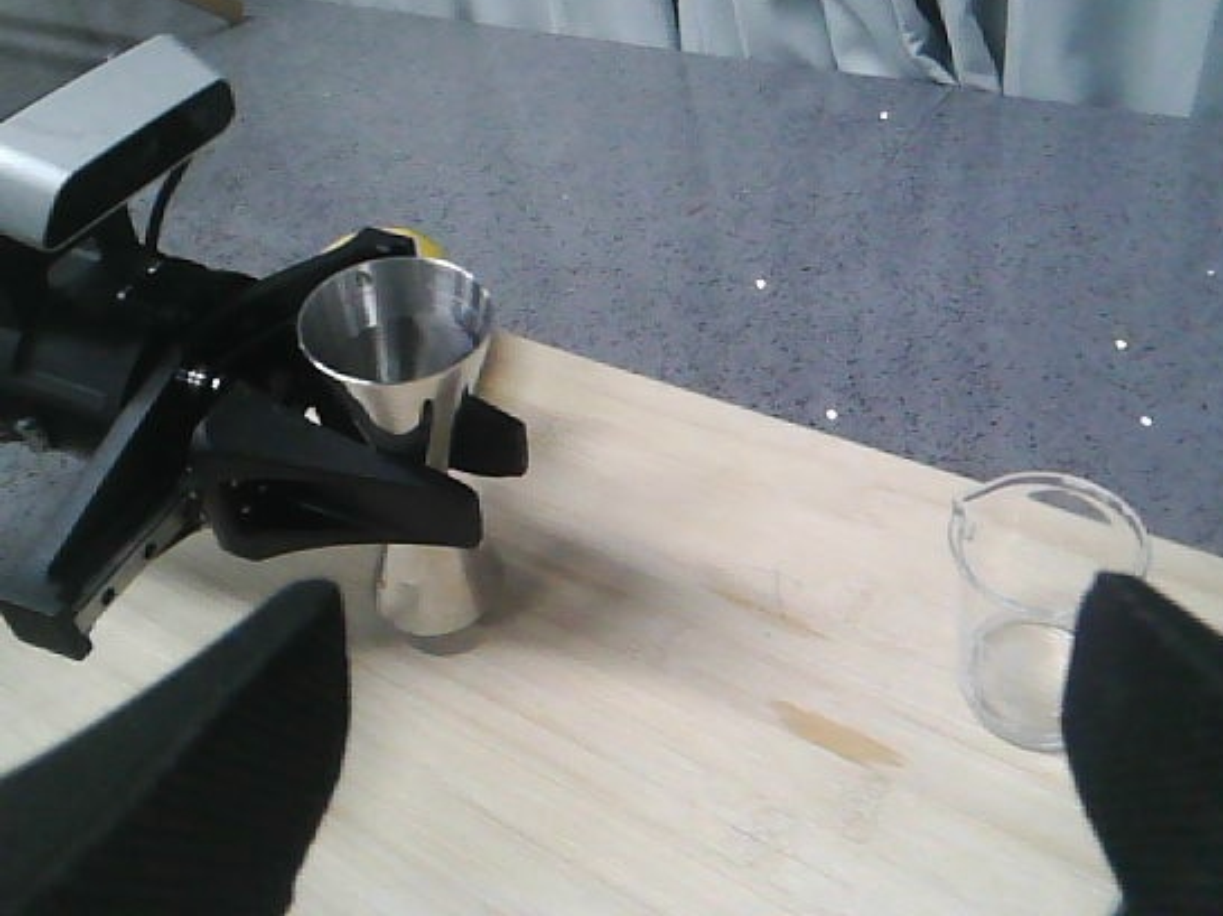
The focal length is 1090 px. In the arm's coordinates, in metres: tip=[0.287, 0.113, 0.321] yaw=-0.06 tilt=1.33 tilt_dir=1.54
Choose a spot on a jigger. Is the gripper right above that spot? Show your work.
Jigger: at (395, 332)
Spot straight below the gripper: below the image
Gap right in the image ≈ -0.091 m
Gap up in the image ≈ 0.163 m
Image right, in the arm's axes = (cos(yaw), sin(yaw)) = (cos(-0.06), sin(-0.06)) = (0.998, -0.060)
Image up, in the arm's axes = (-sin(yaw), cos(yaw)) = (0.060, 0.998)
Move = gap right · image right + gap up · image up = -0.091 · (0.998, -0.060) + 0.163 · (0.060, 0.998) = (-0.081, 0.168) m
Target = tip + move = (0.287, 0.113) + (-0.081, 0.168) = (0.206, 0.281) m
Length of the move = √((-0.081)² + 0.168²) = 0.187 m
Lined up (within 0.02 m)? 0.187 ≥ 0.02, so no
